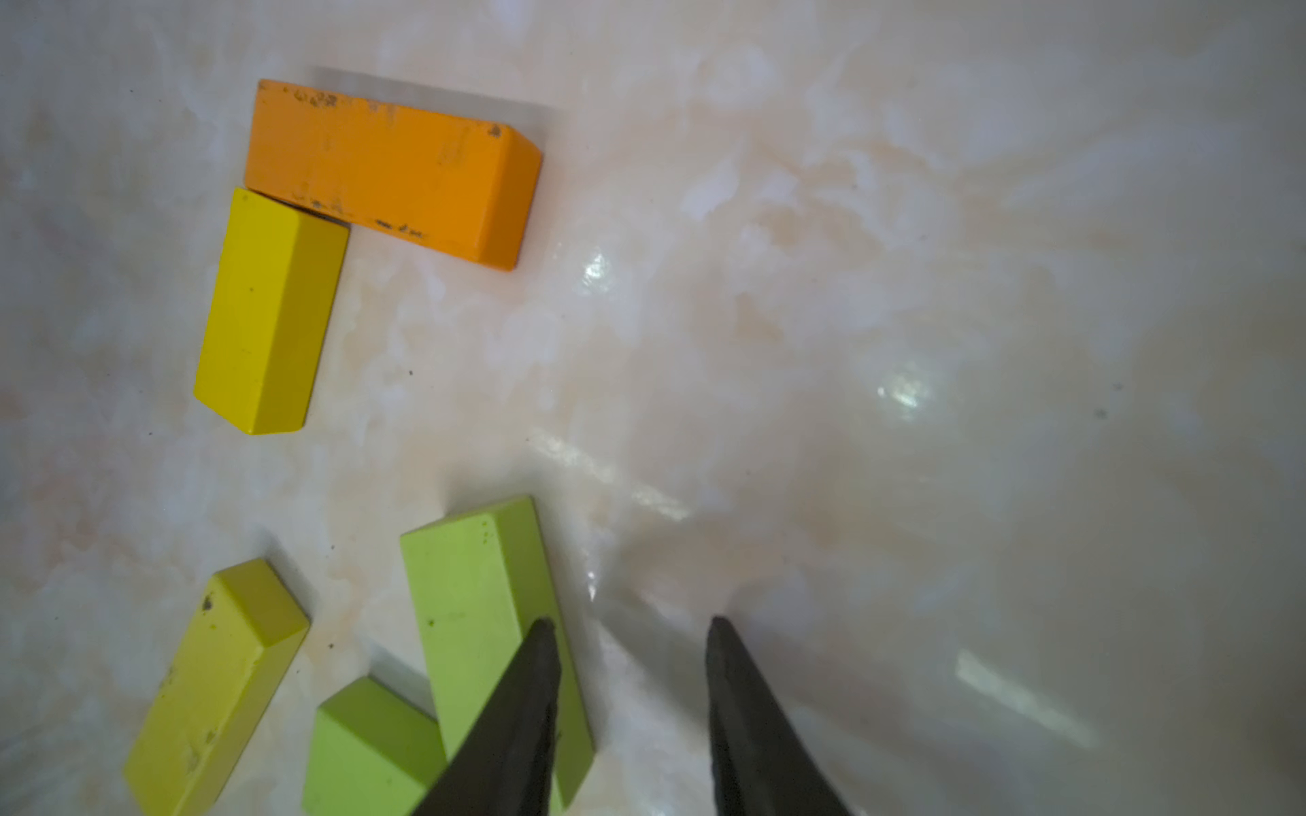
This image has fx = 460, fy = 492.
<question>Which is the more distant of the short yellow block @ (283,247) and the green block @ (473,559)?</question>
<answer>The short yellow block.</answer>
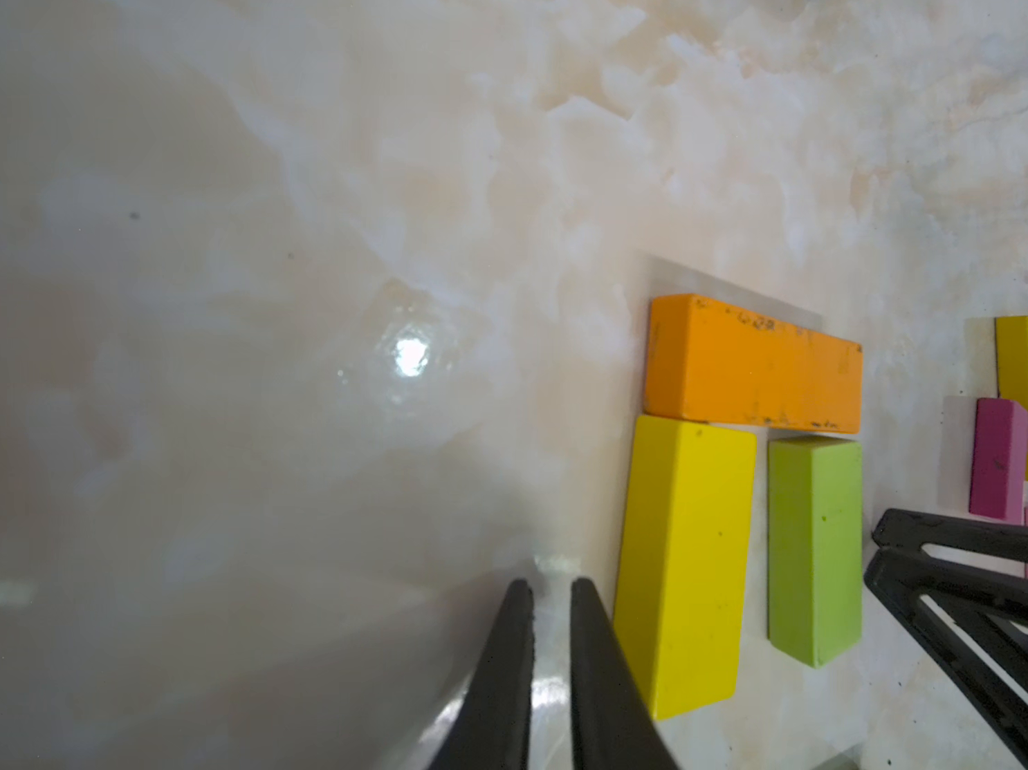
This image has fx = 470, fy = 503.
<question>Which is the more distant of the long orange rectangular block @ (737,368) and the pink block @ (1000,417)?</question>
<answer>The pink block.</answer>
